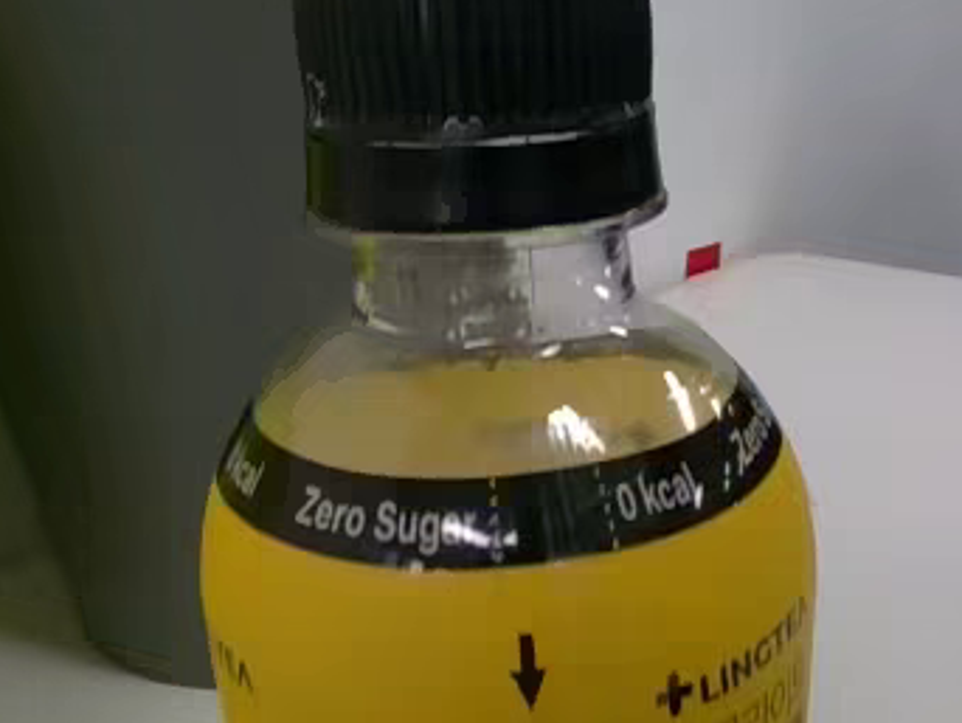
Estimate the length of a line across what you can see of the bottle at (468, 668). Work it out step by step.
Actual size ~ 5.7 cm
Endpoints: (215, 668), (808, 668)
Apparent size = 808 - 215 = 593 px
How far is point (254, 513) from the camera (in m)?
0.098
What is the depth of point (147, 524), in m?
0.325
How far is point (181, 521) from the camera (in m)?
0.322
